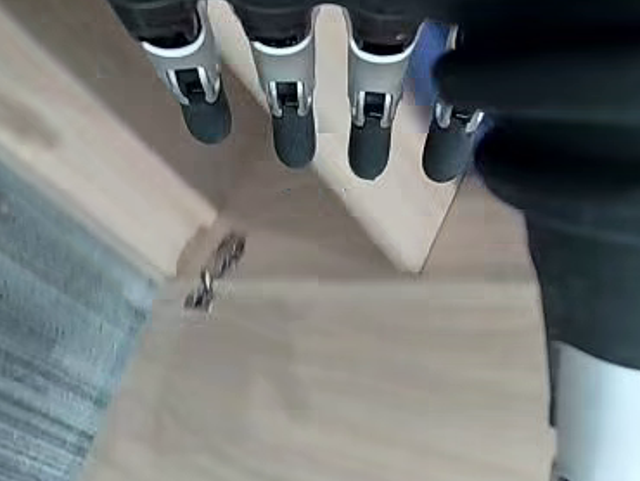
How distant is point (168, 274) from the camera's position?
67.5 centimetres

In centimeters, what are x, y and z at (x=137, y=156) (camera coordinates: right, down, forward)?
(-22.4, -10.1, 68.8)

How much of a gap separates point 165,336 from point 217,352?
0.11m

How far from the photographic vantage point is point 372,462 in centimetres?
35.7

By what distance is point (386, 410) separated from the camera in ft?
1.22

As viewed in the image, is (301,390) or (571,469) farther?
(301,390)

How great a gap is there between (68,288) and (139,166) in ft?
0.58

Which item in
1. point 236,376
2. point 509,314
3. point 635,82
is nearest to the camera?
point 635,82

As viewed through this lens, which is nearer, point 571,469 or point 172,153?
point 571,469

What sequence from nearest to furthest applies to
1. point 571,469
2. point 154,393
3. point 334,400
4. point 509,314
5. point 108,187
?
point 571,469 < point 509,314 < point 334,400 < point 154,393 < point 108,187

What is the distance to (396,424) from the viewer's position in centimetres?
36.1

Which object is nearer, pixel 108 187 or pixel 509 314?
pixel 509 314

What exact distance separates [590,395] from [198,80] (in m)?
0.14

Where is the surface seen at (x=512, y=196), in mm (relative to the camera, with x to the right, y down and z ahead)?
(23, -5, 64)

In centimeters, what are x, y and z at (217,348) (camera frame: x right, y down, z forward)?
(-10.4, 10.9, 53.6)

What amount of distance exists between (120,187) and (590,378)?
675mm

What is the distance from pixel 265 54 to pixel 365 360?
0.953 ft

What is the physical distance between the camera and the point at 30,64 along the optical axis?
612 mm

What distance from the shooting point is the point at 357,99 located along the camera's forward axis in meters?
0.16

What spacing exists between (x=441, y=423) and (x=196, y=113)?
25.6cm

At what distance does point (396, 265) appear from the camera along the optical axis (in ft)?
1.40

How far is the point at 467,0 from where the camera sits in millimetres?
58

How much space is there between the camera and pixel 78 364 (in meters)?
0.68
